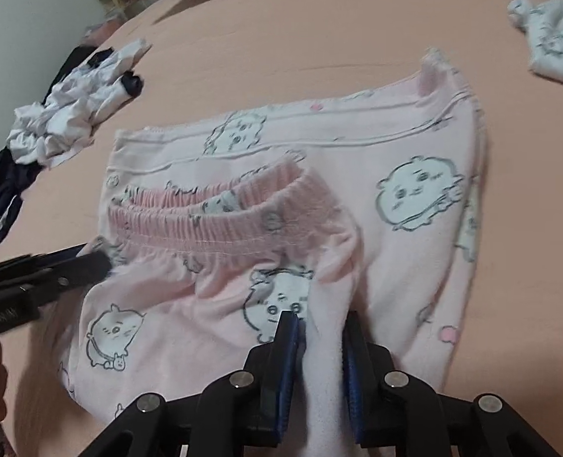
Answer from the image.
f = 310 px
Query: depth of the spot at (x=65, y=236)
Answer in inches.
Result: Roughly 9.7 inches.
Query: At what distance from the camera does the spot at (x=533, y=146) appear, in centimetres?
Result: It's roughly 13.0 centimetres from the lens.
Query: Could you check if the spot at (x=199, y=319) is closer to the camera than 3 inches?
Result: No
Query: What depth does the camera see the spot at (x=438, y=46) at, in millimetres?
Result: I'd say 208 millimetres.
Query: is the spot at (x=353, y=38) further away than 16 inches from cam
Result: No
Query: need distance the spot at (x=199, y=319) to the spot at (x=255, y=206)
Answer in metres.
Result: Roughly 0.061 metres.
